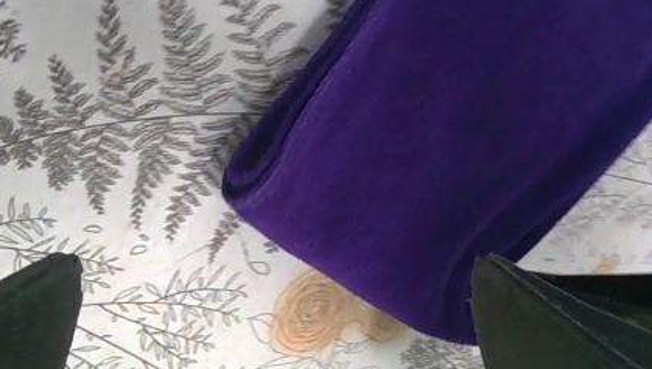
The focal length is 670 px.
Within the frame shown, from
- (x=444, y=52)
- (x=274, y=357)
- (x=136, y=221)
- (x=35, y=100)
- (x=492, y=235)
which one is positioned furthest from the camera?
(x=492, y=235)

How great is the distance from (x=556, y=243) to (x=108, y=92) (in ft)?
0.759

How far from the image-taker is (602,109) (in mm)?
286

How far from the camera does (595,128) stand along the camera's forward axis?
0.286 m

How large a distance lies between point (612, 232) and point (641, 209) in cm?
2.2

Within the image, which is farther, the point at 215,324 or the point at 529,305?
the point at 215,324

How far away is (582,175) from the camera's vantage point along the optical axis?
0.289 metres

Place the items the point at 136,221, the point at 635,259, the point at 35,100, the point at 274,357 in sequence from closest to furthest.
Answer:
the point at 35,100, the point at 136,221, the point at 274,357, the point at 635,259

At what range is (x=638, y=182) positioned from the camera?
1.136 feet

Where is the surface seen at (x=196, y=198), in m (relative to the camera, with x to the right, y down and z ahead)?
(-0.041, 0.004, 0.208)

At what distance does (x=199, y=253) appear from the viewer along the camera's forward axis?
217 millimetres

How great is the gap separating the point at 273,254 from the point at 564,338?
0.143 meters

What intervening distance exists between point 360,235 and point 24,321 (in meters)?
0.143

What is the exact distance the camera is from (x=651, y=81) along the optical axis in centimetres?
29.3

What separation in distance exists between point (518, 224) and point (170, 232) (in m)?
0.148

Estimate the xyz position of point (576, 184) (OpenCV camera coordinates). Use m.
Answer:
(0.105, 0.000, 0.289)

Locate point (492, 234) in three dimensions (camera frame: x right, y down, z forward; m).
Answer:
(0.067, 0.020, 0.276)

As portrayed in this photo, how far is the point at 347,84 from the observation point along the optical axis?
0.214 metres

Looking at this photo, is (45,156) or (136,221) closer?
(45,156)

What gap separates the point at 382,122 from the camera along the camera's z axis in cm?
22.8

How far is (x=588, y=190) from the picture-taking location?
1.066 ft

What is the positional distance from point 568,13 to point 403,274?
116mm

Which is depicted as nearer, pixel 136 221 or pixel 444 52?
pixel 136 221
